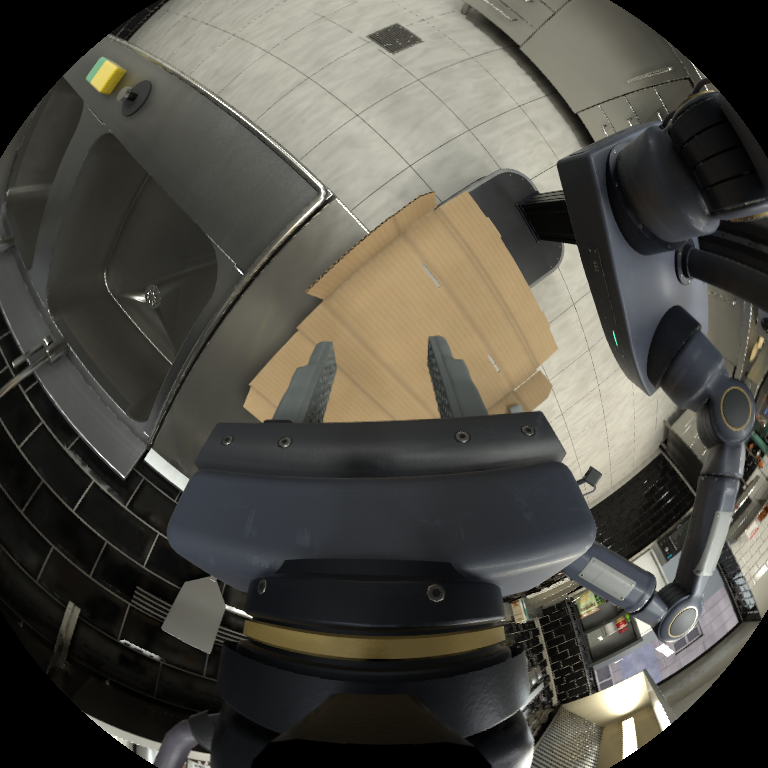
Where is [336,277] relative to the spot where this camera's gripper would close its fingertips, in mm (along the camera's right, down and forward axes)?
(-54, -105, 131)

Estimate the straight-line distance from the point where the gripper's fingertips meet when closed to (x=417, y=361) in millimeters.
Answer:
222

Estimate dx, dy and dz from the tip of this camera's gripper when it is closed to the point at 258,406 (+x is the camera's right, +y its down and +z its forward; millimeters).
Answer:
(-199, 55, 234)

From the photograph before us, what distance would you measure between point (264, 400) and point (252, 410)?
3.2cm

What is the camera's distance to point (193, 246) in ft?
1.581

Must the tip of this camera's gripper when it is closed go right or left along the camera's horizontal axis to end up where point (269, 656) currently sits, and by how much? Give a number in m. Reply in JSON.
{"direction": "left", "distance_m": 0.017}

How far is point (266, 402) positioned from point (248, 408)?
3.7 centimetres

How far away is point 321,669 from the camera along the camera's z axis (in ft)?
0.072

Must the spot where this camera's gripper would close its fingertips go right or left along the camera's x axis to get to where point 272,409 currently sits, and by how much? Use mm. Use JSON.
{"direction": "left", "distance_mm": 175}

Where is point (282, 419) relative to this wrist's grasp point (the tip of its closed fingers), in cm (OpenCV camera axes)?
(-3.6, 3.3, -6.7)

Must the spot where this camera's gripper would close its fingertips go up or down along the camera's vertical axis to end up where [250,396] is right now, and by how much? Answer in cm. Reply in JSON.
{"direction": "down", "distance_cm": 3.9}

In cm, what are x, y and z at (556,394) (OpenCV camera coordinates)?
(114.0, 6.9, 152.2)

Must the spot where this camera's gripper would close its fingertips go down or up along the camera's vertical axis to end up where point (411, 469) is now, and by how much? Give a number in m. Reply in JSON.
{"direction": "down", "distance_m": 0.040}

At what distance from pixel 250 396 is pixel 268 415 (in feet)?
0.142

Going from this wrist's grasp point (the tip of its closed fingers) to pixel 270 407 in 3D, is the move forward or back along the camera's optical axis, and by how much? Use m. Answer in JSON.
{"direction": "forward", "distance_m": 0.236}

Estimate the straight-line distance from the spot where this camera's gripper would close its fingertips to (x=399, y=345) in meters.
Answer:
0.206

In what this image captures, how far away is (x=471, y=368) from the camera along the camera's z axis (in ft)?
1.282

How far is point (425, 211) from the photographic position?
0.902 feet

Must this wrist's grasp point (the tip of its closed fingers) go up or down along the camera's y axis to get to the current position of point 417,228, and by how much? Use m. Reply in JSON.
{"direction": "up", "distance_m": 0.174}

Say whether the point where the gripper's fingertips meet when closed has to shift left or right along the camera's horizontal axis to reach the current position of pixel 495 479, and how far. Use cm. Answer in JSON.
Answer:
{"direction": "right", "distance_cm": 2.8}
